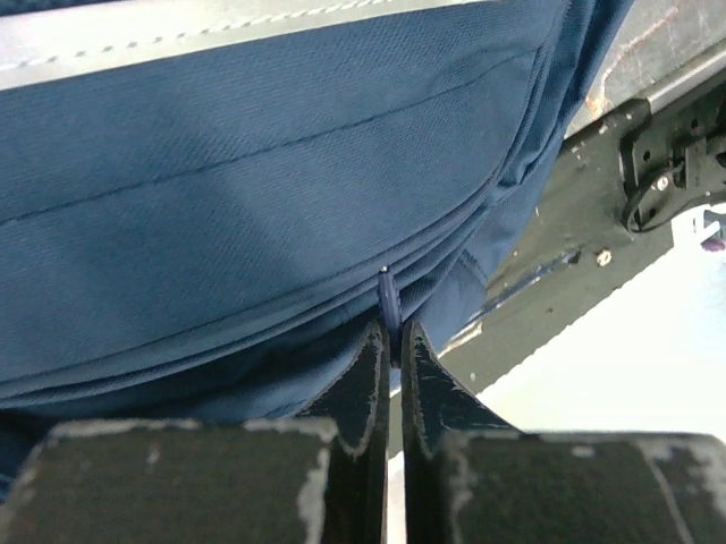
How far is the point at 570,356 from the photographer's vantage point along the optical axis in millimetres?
324

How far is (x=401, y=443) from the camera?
0.087 m

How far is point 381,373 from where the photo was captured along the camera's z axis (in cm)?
10.4

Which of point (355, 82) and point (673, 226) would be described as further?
point (673, 226)

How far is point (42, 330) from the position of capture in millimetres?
151

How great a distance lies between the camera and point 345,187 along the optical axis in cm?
16.8

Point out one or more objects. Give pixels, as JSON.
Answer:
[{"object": "bag", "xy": [200, 205]}]

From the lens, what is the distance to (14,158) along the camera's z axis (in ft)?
0.426

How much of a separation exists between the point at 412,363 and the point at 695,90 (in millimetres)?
280

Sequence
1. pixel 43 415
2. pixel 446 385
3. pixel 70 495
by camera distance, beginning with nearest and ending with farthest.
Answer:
pixel 70 495 → pixel 446 385 → pixel 43 415

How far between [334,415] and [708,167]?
0.320 meters

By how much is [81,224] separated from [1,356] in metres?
0.047

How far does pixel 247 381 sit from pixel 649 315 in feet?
0.959

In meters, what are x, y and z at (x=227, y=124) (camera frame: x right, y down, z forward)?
(-0.038, -0.042, 0.144)

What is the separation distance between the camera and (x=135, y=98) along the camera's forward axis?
134 mm

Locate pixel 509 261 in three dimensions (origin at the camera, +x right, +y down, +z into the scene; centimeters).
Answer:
(8.2, -0.6, 26.8)

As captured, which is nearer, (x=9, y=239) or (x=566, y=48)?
(x=9, y=239)

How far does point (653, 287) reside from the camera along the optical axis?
332mm
